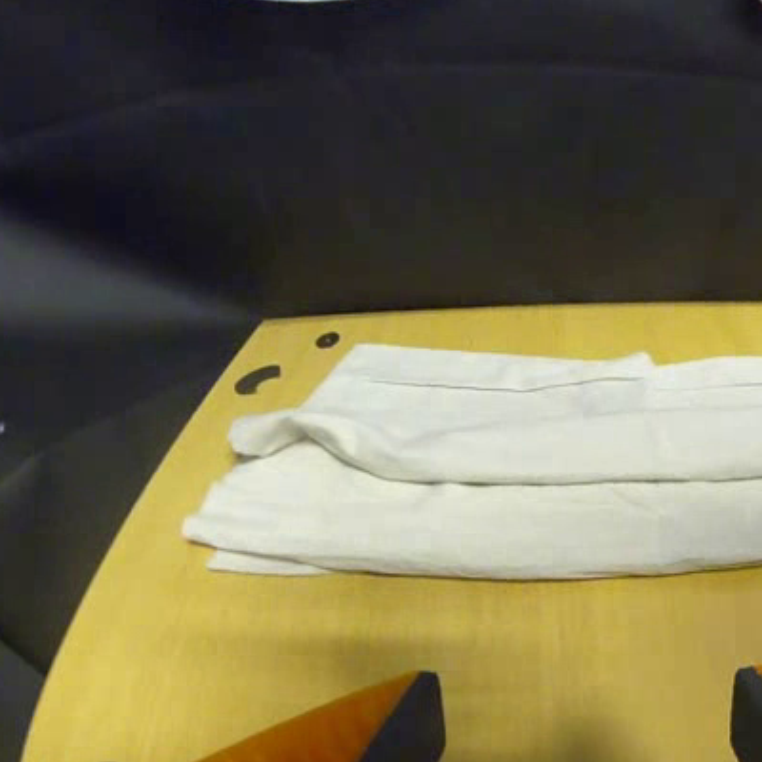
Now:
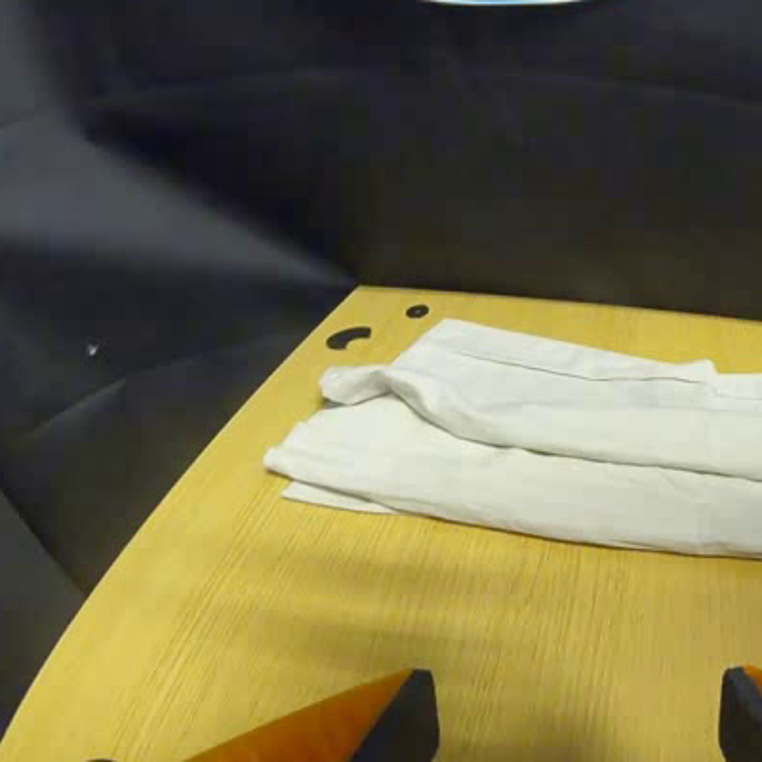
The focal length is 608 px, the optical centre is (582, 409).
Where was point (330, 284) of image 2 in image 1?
[234, 323]
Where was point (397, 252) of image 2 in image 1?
[298, 279]
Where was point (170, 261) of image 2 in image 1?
[66, 318]
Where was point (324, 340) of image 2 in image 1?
[233, 385]
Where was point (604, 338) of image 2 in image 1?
[528, 343]
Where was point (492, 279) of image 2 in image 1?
[400, 293]
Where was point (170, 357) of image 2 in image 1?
[84, 418]
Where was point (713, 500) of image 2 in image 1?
[674, 510]
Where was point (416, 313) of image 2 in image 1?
[326, 342]
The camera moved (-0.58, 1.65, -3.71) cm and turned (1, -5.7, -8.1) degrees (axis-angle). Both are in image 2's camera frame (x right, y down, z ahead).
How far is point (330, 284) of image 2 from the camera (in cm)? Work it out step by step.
Match in image 1: (234, 323)
Lens distortion: too large to triangulate
Estimated depth ≈ 61.0 cm
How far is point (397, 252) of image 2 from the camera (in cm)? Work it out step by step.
Match in image 1: (298, 279)
Lens distortion: too large to triangulate
Estimated depth ≈ 56.9 cm
